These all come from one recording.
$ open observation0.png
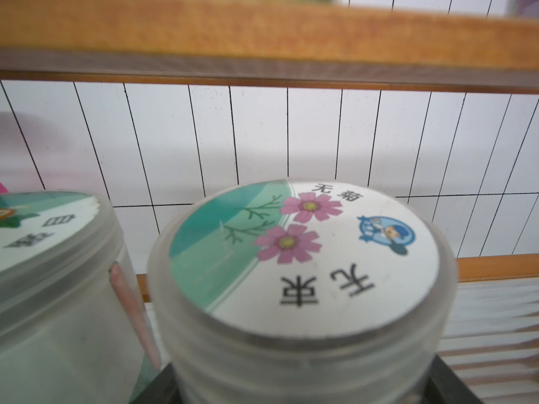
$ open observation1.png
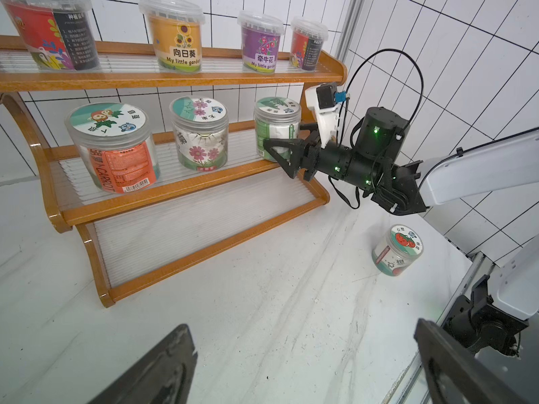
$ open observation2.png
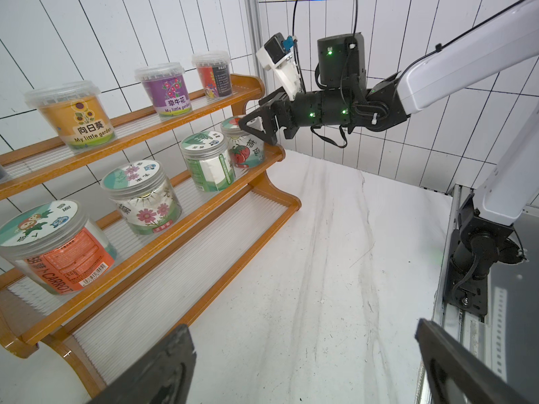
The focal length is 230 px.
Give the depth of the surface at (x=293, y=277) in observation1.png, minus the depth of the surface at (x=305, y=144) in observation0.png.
12.8 centimetres
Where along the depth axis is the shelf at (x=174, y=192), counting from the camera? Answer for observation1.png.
35.4 centimetres
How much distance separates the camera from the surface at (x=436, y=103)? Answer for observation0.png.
30.1 centimetres
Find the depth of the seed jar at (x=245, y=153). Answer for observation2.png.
47.7 centimetres
